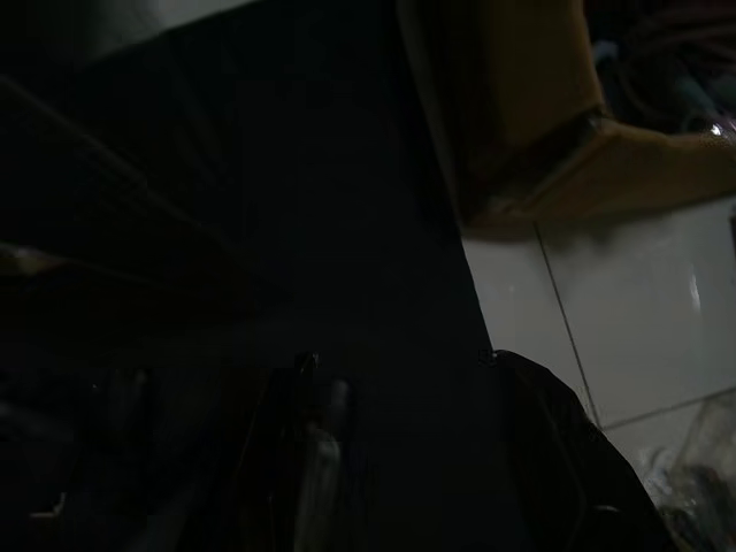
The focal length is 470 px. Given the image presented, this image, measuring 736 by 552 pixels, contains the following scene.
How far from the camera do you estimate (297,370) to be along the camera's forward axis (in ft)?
0.34

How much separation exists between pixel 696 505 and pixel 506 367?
1.934 feet

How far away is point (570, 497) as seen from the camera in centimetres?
7.0

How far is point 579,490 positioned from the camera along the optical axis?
70mm

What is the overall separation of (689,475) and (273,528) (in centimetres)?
63.0

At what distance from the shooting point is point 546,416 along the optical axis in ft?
0.27

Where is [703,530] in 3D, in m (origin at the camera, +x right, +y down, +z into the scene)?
(0.365, 0.285, 0.509)

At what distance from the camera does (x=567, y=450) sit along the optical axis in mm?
75

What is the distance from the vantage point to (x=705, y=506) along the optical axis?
517mm

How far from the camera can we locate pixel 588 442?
0.253 feet

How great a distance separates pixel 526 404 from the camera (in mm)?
88

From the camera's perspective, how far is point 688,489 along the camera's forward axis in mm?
525

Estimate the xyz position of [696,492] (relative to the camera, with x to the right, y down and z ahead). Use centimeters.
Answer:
(36.8, 25.1, 52.3)

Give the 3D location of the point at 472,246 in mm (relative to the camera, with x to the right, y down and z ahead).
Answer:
(141, -32, 640)
